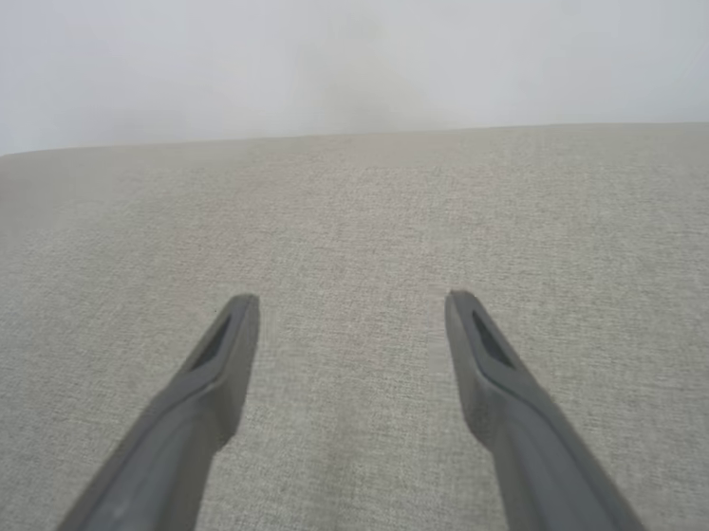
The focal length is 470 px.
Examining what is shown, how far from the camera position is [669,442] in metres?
0.147

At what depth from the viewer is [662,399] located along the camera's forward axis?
159mm

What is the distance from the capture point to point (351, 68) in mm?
543

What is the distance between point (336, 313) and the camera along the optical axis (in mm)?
221

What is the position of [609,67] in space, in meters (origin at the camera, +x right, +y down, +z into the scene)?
(0.259, -0.201, 0.468)

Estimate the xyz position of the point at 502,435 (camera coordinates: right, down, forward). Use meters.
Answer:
(0.025, 0.029, 0.076)

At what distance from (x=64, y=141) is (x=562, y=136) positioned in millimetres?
716

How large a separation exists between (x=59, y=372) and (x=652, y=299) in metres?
0.278

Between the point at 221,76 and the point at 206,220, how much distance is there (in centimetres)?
35.2

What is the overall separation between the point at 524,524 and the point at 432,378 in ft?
0.394

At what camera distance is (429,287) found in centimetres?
22.3

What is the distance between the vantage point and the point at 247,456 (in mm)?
174

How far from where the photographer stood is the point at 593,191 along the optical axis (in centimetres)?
26.7

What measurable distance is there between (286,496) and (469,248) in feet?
0.487

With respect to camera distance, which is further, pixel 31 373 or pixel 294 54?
pixel 294 54

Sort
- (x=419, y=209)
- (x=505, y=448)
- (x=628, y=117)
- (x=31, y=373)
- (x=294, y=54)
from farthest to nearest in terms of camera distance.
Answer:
(x=294, y=54) → (x=628, y=117) → (x=419, y=209) → (x=31, y=373) → (x=505, y=448)

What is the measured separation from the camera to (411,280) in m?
0.230

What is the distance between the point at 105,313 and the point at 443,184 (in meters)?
0.214

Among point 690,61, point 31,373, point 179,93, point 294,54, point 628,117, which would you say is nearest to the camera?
point 31,373

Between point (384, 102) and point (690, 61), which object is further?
point (384, 102)

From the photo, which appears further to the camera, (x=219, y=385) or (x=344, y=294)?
(x=344, y=294)

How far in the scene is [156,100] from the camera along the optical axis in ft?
2.095

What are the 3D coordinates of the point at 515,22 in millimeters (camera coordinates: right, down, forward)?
(162, -244, 469)
